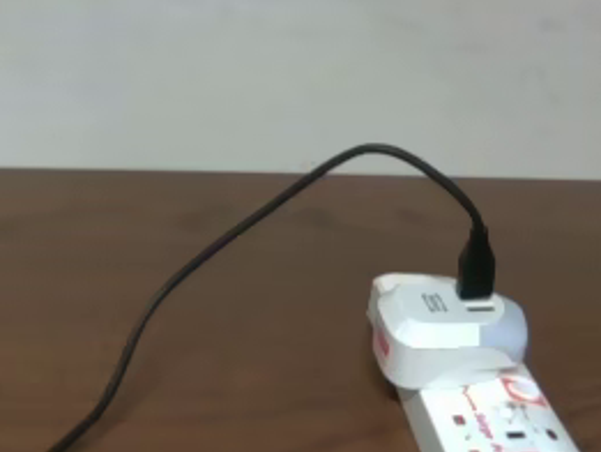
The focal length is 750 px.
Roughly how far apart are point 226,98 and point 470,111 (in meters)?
0.20

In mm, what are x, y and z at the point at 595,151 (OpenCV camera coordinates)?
(254, -64, 662)

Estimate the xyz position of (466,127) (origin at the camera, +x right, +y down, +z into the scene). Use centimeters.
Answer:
(13.7, -8.1, 63.8)

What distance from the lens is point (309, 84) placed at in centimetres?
60.4

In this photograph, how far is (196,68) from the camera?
0.59 m

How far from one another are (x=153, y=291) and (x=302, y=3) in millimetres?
258

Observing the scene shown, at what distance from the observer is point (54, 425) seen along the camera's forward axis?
0.34 m

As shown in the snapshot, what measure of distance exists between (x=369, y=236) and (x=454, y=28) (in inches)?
7.30

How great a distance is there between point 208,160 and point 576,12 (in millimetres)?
314

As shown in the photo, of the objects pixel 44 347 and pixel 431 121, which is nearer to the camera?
pixel 44 347

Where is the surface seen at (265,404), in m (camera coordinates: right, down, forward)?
(-0.018, 0.089, 0.368)

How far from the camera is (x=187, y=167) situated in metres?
0.62

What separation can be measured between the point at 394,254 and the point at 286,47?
189 millimetres

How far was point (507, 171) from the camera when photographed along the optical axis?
661 mm

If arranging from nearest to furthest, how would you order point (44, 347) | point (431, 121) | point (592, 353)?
point (44, 347)
point (592, 353)
point (431, 121)

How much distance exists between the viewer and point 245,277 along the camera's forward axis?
1.557 feet

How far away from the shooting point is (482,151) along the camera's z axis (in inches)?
25.54

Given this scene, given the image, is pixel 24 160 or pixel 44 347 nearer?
pixel 44 347

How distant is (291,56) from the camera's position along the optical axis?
1.946 ft

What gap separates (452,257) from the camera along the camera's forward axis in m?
0.52

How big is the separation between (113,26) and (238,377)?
1.014ft

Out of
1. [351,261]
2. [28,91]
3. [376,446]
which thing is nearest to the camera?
[376,446]
